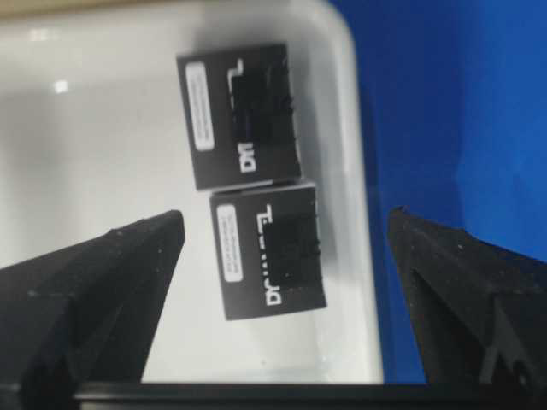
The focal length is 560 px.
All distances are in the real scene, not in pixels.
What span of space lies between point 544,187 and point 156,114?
8.25 inches

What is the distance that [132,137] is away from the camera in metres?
0.29

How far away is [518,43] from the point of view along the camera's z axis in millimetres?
286

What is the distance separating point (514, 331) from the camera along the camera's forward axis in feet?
0.29

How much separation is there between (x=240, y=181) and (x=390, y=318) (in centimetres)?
12.5

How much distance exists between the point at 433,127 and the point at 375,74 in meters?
0.04

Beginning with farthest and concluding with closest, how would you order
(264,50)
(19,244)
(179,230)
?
(19,244)
(264,50)
(179,230)

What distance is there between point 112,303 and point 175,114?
7.56 inches

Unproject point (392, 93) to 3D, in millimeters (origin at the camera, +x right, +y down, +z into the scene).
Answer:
(63, -62, 288)

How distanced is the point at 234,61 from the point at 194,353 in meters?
0.16

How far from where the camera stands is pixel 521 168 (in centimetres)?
29.8

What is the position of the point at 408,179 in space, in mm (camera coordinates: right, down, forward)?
(74, -18, 296)

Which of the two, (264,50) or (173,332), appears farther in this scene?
(173,332)

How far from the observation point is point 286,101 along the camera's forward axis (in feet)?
0.79

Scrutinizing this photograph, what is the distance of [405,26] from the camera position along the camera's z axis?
282 mm

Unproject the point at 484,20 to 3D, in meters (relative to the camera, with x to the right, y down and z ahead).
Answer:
(0.109, -0.098, 0.283)

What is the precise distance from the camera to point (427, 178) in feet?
0.97

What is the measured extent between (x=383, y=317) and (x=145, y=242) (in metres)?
0.21

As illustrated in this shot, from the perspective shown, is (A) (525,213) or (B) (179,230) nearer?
(B) (179,230)

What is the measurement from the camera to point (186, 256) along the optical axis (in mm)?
298

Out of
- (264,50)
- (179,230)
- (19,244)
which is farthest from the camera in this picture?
(19,244)

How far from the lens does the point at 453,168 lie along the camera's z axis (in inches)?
11.66
